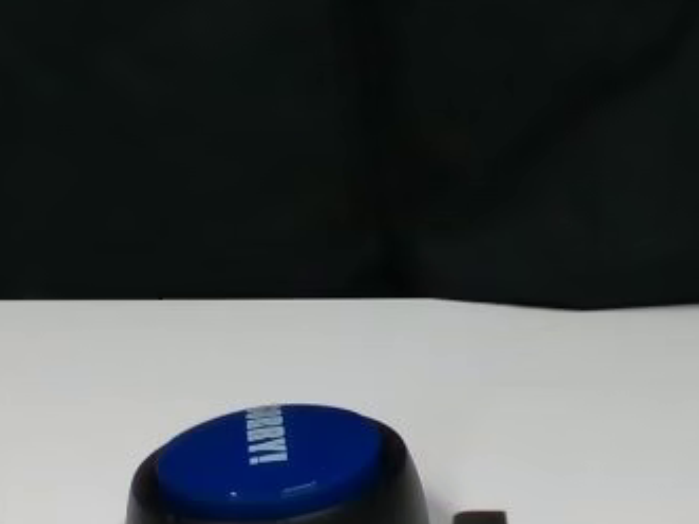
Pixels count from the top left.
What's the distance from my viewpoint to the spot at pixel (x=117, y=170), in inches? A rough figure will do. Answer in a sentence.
Measured from the camera, the spot at pixel (x=117, y=170) is 25 inches away.
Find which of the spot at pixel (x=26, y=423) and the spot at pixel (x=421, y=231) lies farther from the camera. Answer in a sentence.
Comparing how far the spot at pixel (x=26, y=423) and the spot at pixel (x=421, y=231) are from the camera, the farther is the spot at pixel (x=421, y=231).
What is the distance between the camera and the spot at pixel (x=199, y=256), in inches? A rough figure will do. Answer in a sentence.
The spot at pixel (x=199, y=256) is at a depth of 25 inches.
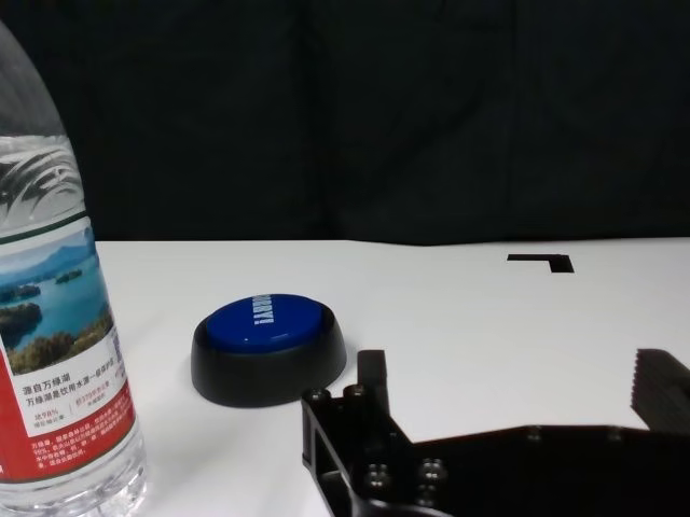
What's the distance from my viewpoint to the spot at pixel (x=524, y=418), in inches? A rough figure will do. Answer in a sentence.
Measured from the camera, the spot at pixel (x=524, y=418) is 12 inches away.
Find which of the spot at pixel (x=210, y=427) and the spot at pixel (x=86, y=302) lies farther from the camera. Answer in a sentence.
Comparing how far the spot at pixel (x=210, y=427) and the spot at pixel (x=86, y=302) are from the camera, the farther is the spot at pixel (x=210, y=427).
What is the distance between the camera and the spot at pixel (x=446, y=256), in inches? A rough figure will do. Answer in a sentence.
The spot at pixel (x=446, y=256) is at a depth of 21 inches.
